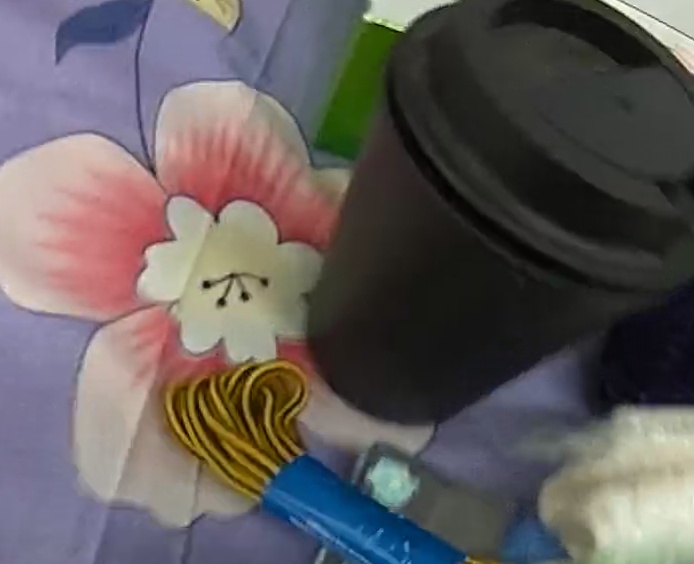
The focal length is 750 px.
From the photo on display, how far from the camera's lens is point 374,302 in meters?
0.189

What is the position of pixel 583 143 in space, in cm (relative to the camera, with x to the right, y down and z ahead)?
(4.5, -2.8, 13.8)

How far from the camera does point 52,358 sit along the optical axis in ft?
0.669

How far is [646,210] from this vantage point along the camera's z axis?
13.4 cm

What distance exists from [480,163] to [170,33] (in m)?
0.190

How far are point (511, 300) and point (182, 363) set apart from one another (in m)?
0.105

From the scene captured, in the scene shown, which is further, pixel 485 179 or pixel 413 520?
pixel 413 520

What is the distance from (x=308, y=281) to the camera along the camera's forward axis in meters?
0.251

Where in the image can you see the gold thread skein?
(362,521)

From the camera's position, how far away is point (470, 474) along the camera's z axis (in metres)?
0.229

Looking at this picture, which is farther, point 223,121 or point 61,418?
point 223,121

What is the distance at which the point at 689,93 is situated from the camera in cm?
16.4

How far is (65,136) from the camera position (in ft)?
0.810

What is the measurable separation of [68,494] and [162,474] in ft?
0.089

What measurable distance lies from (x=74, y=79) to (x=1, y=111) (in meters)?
0.030

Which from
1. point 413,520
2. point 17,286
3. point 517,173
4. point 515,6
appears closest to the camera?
point 517,173

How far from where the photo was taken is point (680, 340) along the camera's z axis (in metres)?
0.229

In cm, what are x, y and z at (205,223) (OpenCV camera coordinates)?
(-4.7, -2.0, 24.5)
